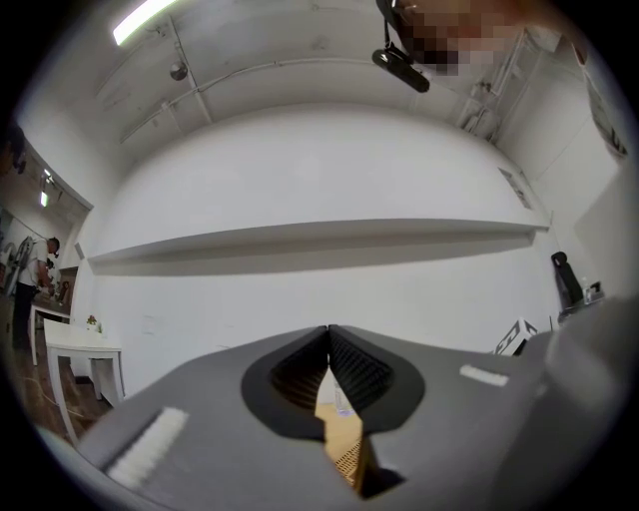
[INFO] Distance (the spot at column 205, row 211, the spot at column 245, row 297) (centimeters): 48
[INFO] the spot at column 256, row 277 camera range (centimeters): 67
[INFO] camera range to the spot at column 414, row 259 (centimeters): 69
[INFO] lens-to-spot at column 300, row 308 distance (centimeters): 62
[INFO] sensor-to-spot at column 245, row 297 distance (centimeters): 63
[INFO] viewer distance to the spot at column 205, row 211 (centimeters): 62
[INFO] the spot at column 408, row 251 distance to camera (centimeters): 71
